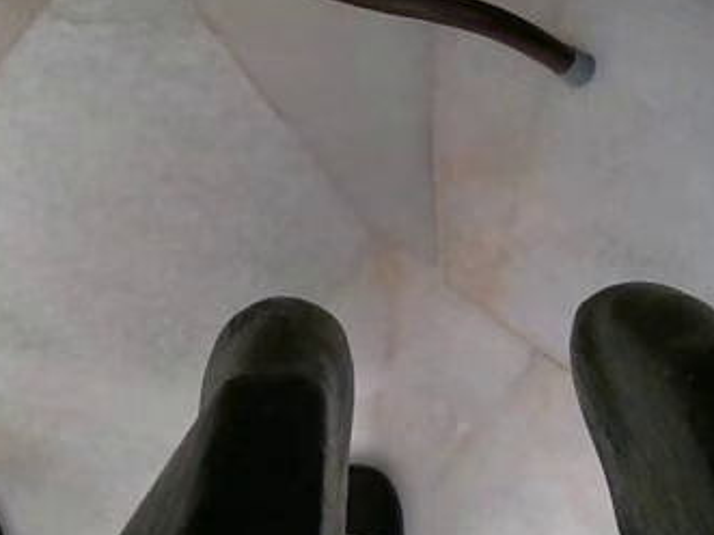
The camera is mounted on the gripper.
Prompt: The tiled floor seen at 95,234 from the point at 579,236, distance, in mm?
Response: Approximately 366 mm.

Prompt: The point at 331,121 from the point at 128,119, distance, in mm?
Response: Approximately 156 mm.

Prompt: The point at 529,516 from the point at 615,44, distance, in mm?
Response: Approximately 367 mm.

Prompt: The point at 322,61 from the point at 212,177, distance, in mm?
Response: Approximately 124 mm.

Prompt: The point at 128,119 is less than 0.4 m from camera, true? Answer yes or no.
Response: no

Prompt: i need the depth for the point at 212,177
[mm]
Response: Depth: 665 mm.

